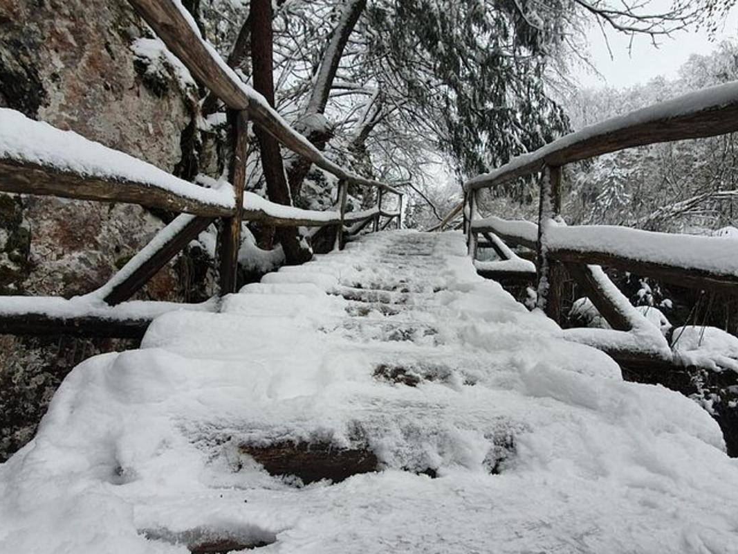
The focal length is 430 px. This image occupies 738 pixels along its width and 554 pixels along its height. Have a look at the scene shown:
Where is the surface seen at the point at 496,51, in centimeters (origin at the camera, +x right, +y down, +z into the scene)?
(186, -327, 623)

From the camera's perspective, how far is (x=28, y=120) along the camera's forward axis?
1051mm

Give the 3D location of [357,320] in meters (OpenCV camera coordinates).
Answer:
(-0.06, 0.22, 2.22)

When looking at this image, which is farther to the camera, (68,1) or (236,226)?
(68,1)

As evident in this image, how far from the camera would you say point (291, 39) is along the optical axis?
7.00 m

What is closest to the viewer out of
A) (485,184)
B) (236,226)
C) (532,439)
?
(532,439)

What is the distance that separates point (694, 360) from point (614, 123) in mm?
1428

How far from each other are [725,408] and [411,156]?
37.5ft

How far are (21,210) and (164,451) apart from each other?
223cm

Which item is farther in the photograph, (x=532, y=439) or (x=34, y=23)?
(x=34, y=23)

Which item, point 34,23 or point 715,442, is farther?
point 34,23

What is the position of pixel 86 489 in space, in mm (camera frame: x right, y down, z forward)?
(-546, 412, 849)

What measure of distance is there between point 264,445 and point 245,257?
3.17m

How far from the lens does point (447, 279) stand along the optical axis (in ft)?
10.8

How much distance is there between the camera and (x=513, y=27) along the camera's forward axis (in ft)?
20.2

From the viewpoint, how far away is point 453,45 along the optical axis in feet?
19.6

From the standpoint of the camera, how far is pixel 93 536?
735mm

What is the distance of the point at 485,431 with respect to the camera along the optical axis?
1160 millimetres

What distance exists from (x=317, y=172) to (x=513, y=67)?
145 inches

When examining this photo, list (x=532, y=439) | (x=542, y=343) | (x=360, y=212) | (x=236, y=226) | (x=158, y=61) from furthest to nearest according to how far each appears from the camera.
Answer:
(x=360, y=212)
(x=158, y=61)
(x=236, y=226)
(x=542, y=343)
(x=532, y=439)

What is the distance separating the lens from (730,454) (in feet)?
9.18

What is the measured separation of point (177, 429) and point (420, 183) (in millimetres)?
14049

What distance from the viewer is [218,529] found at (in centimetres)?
83
